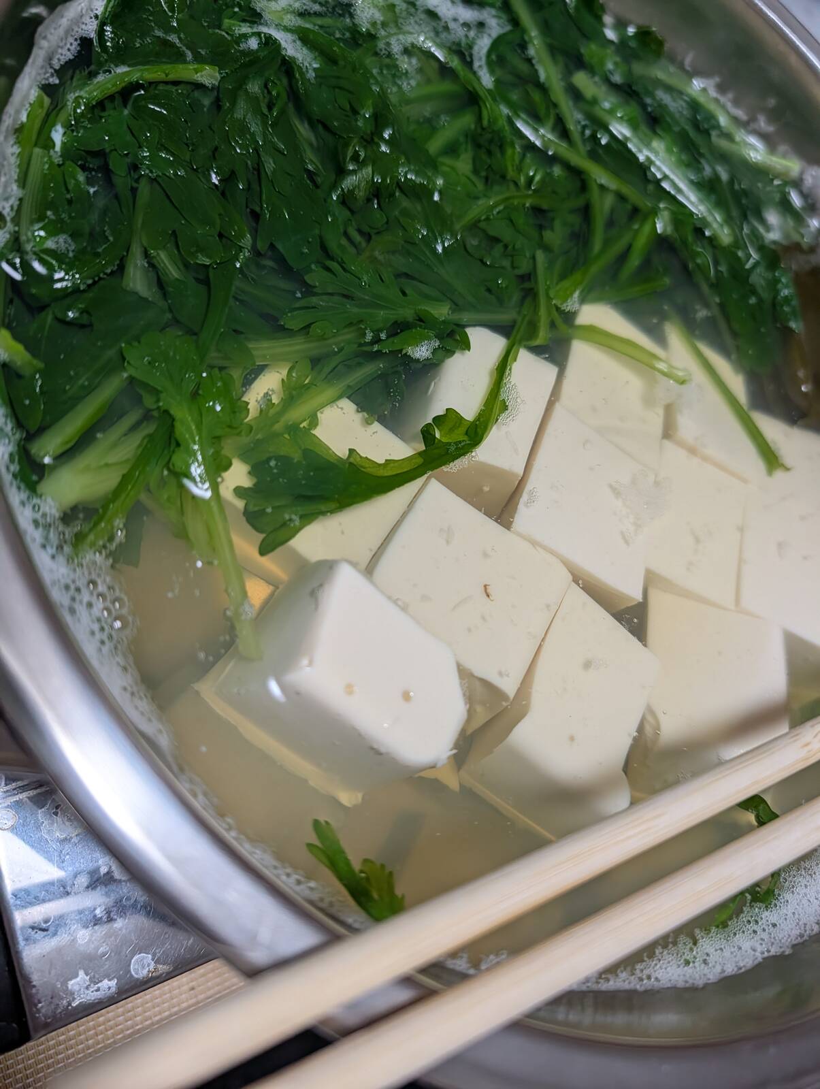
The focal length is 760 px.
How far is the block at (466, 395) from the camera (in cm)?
14.7
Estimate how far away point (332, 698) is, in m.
0.126
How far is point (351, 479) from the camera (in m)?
0.123
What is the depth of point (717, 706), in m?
0.145
